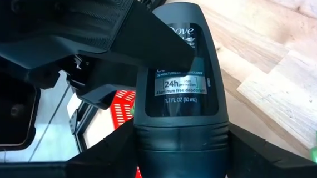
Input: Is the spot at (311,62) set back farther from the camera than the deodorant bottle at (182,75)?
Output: Yep.
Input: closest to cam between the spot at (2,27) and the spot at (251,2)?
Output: The spot at (2,27).
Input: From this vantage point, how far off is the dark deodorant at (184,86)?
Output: Around 3.3 inches.
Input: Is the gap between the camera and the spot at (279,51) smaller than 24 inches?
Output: Yep.
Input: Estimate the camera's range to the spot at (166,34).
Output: Around 3.3 inches.
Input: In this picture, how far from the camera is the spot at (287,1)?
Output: Around 10.3 inches.
